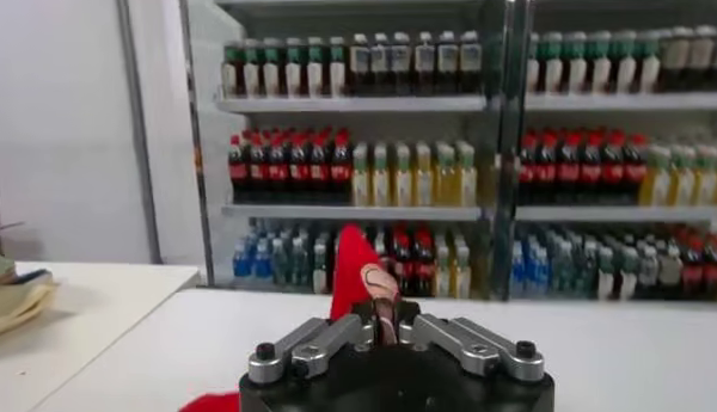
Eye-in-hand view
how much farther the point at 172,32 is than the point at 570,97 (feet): 2
